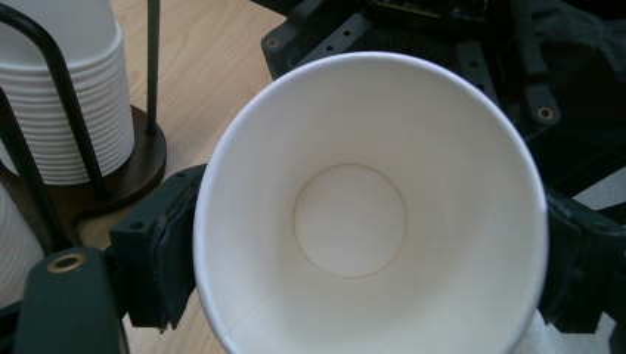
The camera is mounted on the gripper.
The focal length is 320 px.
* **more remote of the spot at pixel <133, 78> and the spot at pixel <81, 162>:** The spot at pixel <133, 78>
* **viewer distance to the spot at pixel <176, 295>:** 6.4 cm
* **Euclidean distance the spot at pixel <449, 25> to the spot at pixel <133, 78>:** 27.7 cm
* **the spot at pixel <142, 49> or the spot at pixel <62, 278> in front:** The spot at pixel <62, 278>
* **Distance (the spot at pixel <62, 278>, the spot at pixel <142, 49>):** 33.8 cm
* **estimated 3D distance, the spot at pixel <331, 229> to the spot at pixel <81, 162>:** 17.2 cm
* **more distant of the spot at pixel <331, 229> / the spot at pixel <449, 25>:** The spot at pixel <449, 25>
